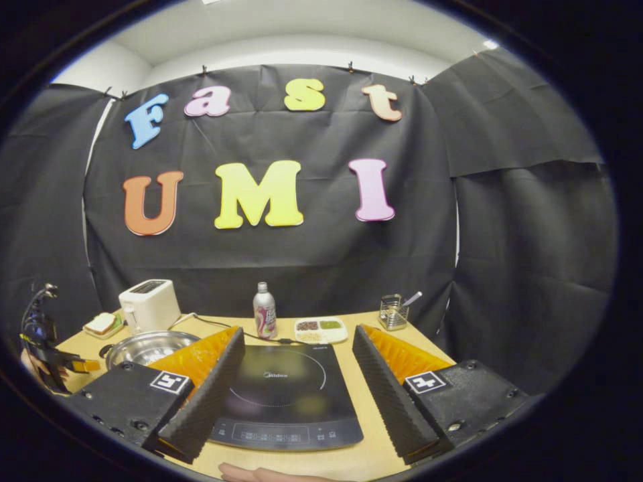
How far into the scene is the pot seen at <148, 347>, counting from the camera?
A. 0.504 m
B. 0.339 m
B
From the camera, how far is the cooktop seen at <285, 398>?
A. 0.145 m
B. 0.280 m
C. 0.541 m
B
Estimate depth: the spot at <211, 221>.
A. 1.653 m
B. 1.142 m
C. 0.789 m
C
